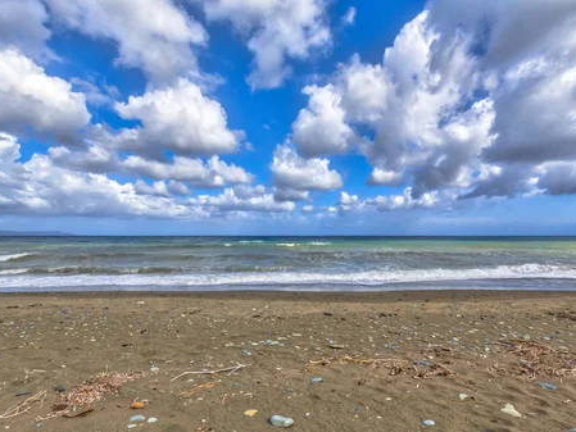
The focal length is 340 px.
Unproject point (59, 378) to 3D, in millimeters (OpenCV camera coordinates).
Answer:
(-2923, 2109, 4522)

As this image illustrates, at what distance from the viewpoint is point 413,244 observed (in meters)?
49.0

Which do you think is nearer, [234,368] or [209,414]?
[209,414]

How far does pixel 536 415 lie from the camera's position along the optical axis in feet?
10.2

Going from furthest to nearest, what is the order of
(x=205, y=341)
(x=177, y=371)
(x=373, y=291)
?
(x=373, y=291)
(x=205, y=341)
(x=177, y=371)

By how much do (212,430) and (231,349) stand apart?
262 cm

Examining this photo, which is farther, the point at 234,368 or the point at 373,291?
the point at 373,291

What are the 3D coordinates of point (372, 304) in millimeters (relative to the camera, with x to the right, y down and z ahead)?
(2598, 2709, 10063)

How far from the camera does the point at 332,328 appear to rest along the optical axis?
23.1ft

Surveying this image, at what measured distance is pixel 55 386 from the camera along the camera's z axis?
4.25m

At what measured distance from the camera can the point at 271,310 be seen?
9242mm

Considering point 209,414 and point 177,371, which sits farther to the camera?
point 177,371

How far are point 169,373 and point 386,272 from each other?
48.7ft

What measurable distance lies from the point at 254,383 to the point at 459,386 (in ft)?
8.04

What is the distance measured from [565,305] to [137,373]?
11.2m

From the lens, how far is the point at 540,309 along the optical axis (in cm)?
881

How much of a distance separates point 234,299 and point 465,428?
361 inches

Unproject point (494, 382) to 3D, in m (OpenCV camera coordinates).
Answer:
(2.52, 2.04, 3.94)

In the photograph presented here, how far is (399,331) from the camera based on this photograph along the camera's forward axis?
6.71 m

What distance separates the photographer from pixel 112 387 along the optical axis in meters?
4.09

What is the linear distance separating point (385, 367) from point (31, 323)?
791 centimetres

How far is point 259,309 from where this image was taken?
9458mm

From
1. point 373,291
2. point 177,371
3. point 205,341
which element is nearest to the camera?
point 177,371
